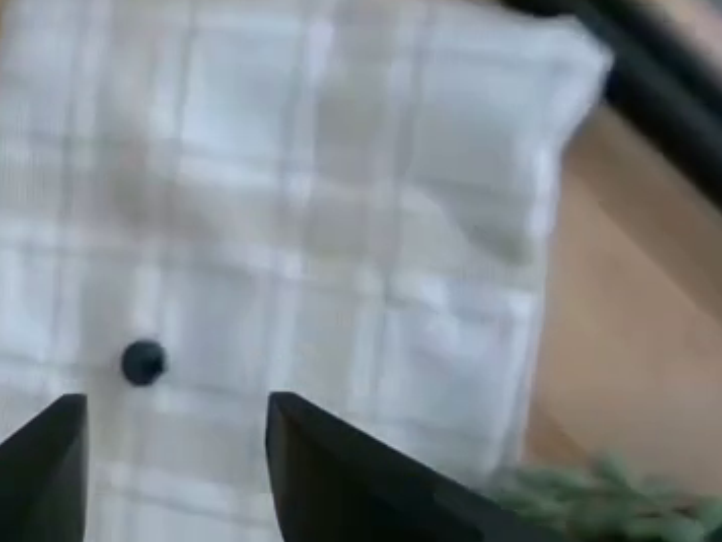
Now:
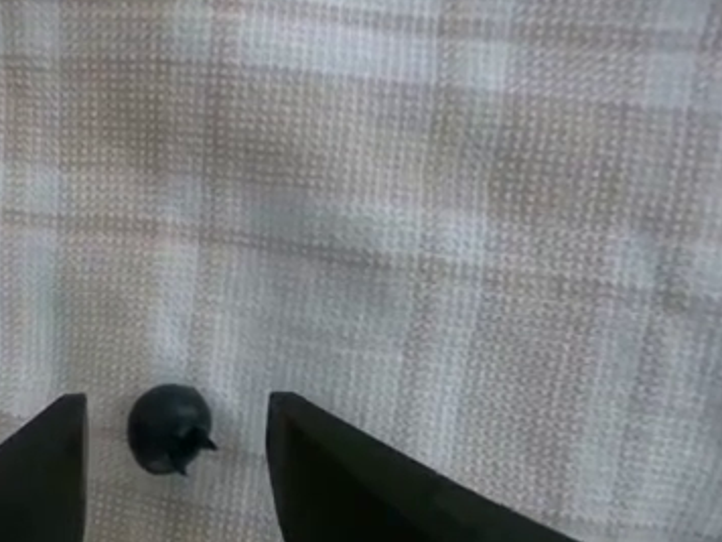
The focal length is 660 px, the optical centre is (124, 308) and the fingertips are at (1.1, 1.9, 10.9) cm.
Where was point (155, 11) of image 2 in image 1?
[139, 150]
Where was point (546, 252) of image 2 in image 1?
[330, 274]
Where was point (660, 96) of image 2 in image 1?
[379, 201]
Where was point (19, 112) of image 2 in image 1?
[68, 198]
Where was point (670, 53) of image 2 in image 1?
[383, 182]
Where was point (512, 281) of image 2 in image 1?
[315, 288]
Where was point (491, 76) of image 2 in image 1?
[303, 188]
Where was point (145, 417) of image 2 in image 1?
[130, 356]
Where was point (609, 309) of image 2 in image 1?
[364, 303]
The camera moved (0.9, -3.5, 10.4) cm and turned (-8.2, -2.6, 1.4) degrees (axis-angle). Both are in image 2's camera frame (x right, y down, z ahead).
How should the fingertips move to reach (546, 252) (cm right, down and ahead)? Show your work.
In image 1: (330, 274)
Lens distortion: small
With the camera's turn undone = (330, 274) rotated by (8.2, 2.6, -1.4) degrees = (365, 171)
Shift in x = 365 - 546 = -181 px
Pixels from centre = 365 - 124 = 241 px
Depth = (focal length × move right - pixels from centre × move ahead) / shift = (660 × 0.9 - 241 × 10.4) / (-181) = (594 - 2506.4) / (-181) = -1912.4 / (-181) = 10.6 cm
Right of the camera = (x - centre x) × depth / focal length = (546 - 124) × 10.6 / 660 = 6.8 cm
Down from the camera = (y - centre y) × depth / focal length = (252 - 308) × 10.6 / 660 = -0.9 cm
Offset = (right, down, depth) - fingertips = (6.8, -0.9, 10.6) - (1.1, 1.9, 10.9) = (5.7, -2.8, -0.3) cm
If I closed now, would that point be between the fingertips? no
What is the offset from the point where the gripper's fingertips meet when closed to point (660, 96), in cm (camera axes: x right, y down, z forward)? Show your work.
In image 1: (379, 201)
Lens distortion: small
With the camera's turn undone = (379, 201) rotated by (8.2, 2.6, -1.4) degrees = (420, 91)
Shift in x = 420 - 660 = -240 px
Pixels from centre = 420 - 124 = 296 px
Depth = (focal length × move right - pixels from centre × move ahead) / shift = (660 × 0.9 - 296 × 10.4) / (-240) = (594 - 3078.4) / (-240) = -2484.4 / (-240) = 10.4 cm
Right of the camera ≈ 8.6 cm
Down from the camera ≈ -3.4 cm
Offset = (right, down, depth) - fingertips = (8.6, -3.4, 10.4) - (1.1, 1.9, 10.9) = (7.5, -5.3, -0.5) cm
If I closed now, would that point be between the fingertips? no
